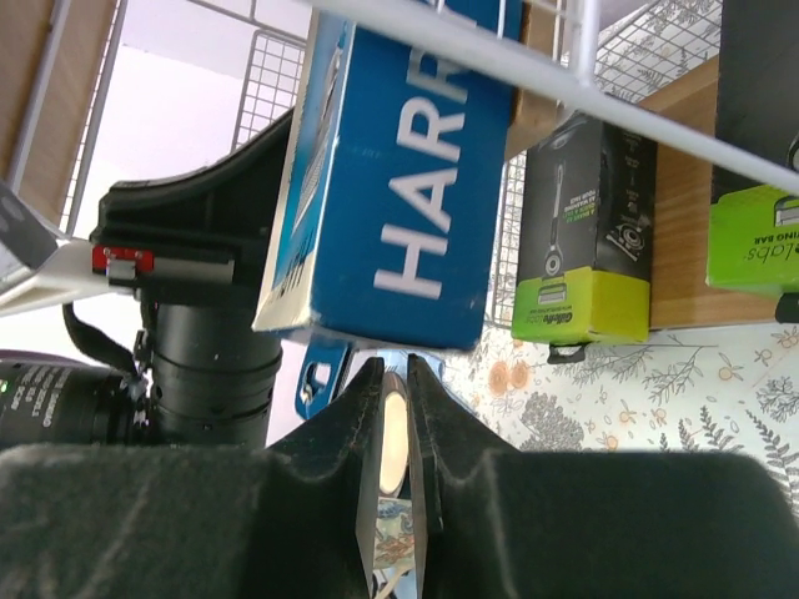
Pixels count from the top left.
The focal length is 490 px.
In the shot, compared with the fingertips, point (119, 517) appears lower.
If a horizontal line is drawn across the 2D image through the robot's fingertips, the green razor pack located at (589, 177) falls above it.
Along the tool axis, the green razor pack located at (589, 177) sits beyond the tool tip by 22.3 cm.
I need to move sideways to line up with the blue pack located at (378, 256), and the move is 0.2 cm to the left.
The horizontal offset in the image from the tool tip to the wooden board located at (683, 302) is 19.3 cm to the right.
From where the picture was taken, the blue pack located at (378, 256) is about 8.5 cm away.
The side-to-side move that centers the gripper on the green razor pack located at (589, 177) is 14.0 cm to the right.
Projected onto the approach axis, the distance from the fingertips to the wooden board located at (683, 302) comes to 13.3 cm.
